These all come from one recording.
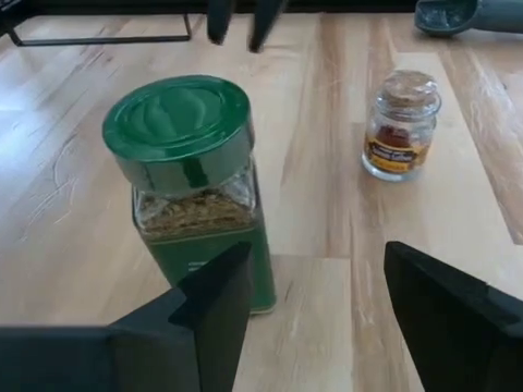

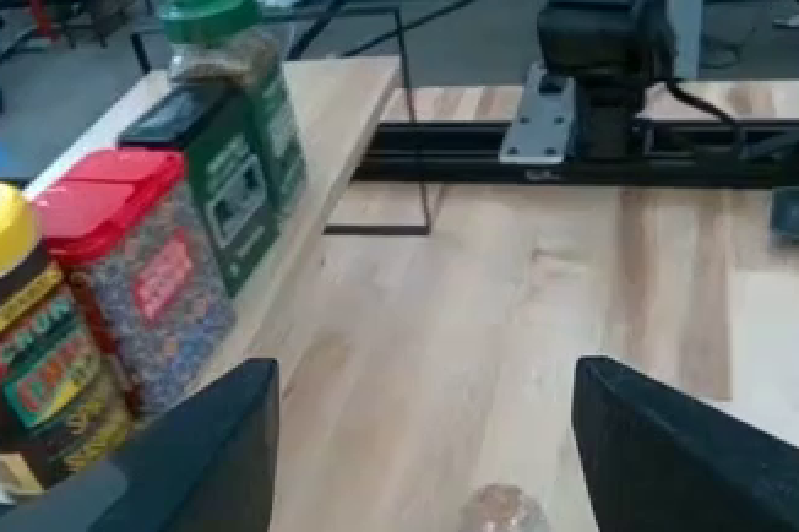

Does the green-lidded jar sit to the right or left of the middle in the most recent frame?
left
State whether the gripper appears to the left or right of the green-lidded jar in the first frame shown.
right
